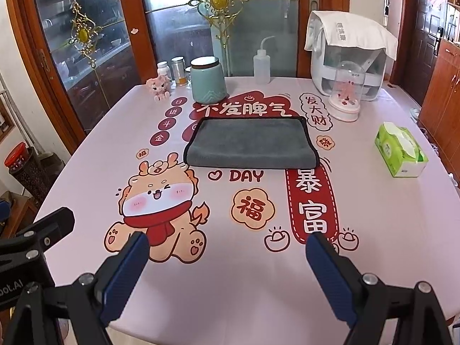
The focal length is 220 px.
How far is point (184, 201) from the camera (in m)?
0.425
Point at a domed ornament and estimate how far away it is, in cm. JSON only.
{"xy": [346, 96], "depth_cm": 54.0}
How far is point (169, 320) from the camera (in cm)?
27.1
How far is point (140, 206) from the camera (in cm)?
42.5
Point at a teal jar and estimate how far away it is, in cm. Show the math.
Position in the image: (208, 80)
Edge pixels: (190, 84), (224, 76)
Size in the image = √((224 − 190)² + (84 − 76)²) = 35 px
Real size ≈ 10.6 cm
Depth = focal length × real size / size in the image = 220 × 10.6 / 35 = 66.6 cm
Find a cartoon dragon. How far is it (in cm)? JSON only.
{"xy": [159, 206], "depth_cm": 42.2}
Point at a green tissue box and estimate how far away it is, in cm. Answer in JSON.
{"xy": [401, 151], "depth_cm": 37.7}
